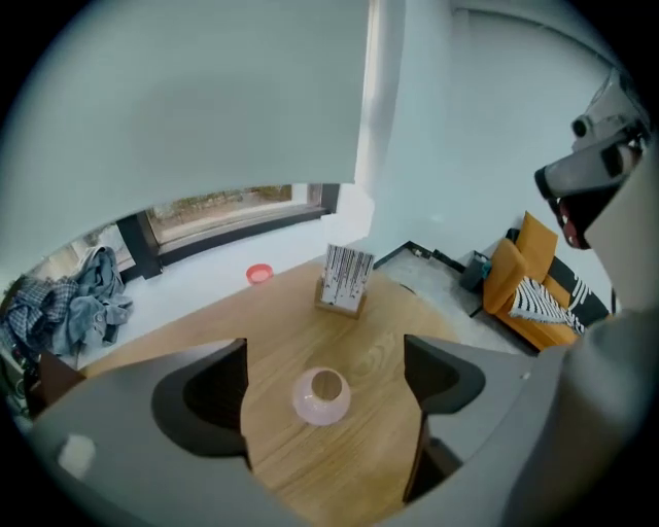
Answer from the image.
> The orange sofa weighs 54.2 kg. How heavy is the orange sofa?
The orange sofa weighs 54.2 kg.
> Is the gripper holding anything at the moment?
No, nothing
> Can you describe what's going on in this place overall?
A gripper is positioned above a wooden table in a bright room with pale walls. On the table are a pale round container and an upright card in a wooden stand, with a small red dish near the window. Clothes are piled up on the left, and an orange sofa with cushions and a patterned throw sits on the right.
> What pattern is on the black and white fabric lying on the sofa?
Stripes
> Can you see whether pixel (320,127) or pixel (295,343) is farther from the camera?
pixel (320,127)
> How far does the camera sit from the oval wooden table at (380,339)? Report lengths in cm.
28 centimeters
